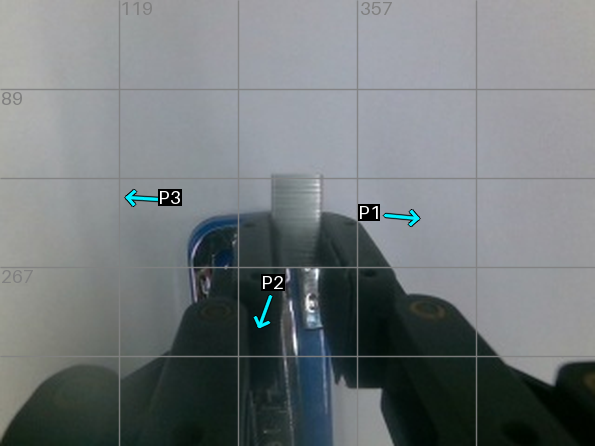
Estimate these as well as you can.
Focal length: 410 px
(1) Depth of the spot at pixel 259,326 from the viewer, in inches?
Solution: 2.9
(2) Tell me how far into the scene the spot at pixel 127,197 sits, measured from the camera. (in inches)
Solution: 6.8
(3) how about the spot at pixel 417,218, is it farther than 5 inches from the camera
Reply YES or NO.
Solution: YES
